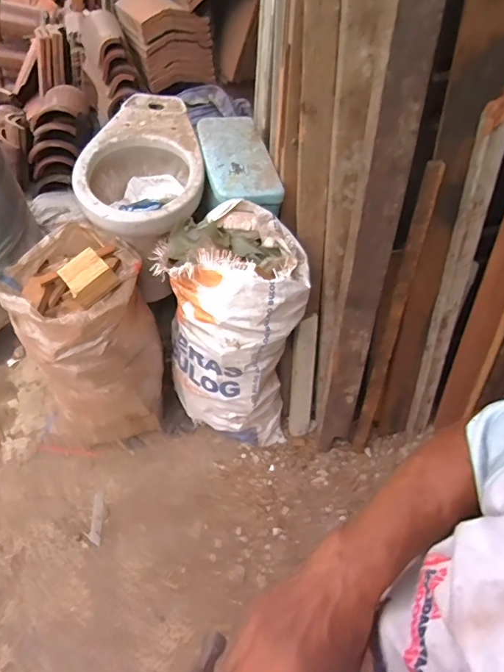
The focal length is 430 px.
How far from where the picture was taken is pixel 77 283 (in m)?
0.998

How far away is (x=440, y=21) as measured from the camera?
2.488 feet

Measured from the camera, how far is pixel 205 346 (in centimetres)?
114.3

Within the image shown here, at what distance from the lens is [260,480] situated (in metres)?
1.401

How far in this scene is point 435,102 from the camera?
88.3 centimetres

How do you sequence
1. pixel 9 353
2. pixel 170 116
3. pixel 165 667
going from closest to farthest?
pixel 165 667 < pixel 170 116 < pixel 9 353

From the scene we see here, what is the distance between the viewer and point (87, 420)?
123.8 centimetres

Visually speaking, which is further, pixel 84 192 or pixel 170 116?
pixel 170 116

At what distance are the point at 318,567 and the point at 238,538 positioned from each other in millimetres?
1033

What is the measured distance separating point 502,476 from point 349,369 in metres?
0.945

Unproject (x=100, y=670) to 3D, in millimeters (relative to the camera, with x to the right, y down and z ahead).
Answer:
(-387, 848, 1121)

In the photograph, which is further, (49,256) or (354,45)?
(49,256)

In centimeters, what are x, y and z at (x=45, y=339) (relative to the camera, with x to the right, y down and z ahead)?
(-47.8, 0.7, 98.1)

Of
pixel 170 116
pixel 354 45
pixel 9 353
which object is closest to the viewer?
pixel 354 45

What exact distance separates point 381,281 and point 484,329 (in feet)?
1.325

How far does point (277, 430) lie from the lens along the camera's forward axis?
1.469m

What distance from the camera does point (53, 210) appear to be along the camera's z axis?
179.3cm

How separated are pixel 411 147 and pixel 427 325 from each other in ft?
1.712

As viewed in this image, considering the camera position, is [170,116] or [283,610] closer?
[283,610]

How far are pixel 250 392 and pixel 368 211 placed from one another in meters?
0.587

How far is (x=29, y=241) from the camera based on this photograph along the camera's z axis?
5.069ft

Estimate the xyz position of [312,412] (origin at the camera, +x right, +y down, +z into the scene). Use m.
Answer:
(0.201, 0.254, 1.470)

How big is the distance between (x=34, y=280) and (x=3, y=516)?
0.764m
